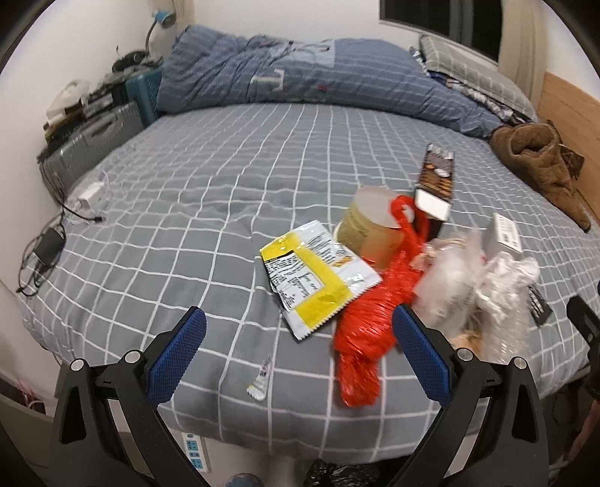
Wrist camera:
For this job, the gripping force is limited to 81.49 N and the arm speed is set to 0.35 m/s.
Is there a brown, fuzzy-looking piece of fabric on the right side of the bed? Yes, a brown, fuzzy-looking piece of fabric lies on the right side of the bed.
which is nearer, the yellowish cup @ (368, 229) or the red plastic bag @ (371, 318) the red plastic bag
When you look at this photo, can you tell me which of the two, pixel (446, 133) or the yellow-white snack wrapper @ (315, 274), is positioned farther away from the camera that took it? pixel (446, 133)
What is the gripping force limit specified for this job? 81.49 N
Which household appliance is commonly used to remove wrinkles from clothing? An iron
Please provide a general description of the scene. The scene shows a bed in a room, with assorted packages and plastic bags gathered on its surface. Bedding lies along the far side, while cables and a hard-sided case are visible to the left. Two dark gripper fingers with blue pads extend into the foreground.
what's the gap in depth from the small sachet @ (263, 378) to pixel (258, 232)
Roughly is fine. 4in
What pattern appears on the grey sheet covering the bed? A grid of white lines
